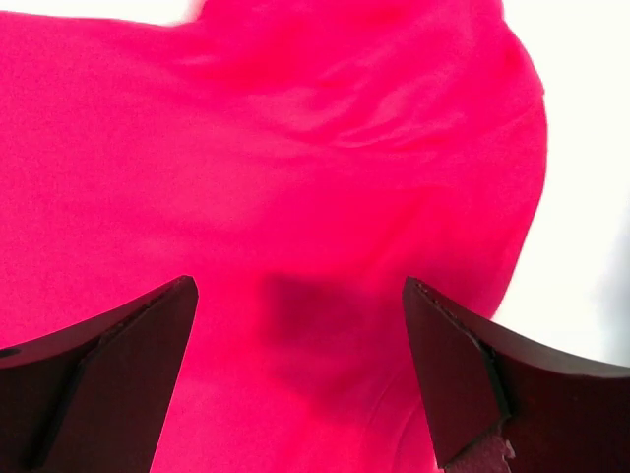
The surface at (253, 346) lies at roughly 219 mm from the camera.
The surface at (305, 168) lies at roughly 204 mm from the camera.
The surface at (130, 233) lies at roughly 223 mm from the camera.
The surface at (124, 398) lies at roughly 93 mm from the camera.
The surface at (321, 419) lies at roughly 215 mm from the camera.
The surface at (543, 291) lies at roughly 203 mm from the camera.
